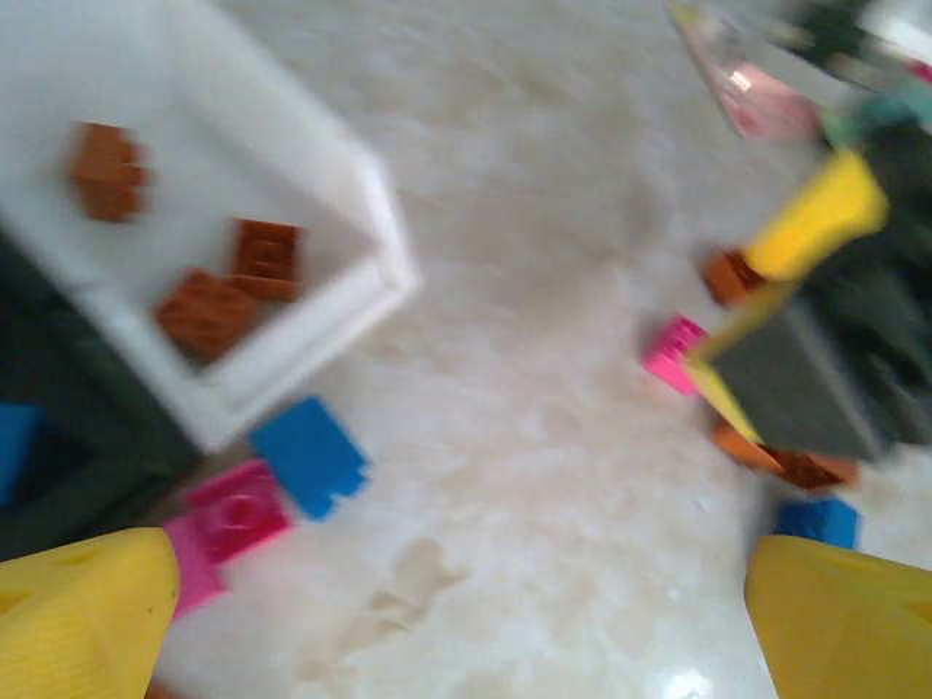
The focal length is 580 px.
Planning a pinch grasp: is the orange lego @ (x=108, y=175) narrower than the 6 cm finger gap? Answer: yes
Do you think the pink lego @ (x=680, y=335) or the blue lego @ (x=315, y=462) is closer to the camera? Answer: the blue lego
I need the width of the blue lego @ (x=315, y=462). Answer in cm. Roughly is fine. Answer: 4 cm
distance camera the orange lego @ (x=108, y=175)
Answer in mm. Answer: 247 mm
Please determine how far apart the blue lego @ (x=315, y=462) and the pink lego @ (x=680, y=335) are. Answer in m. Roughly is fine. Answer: 0.21 m
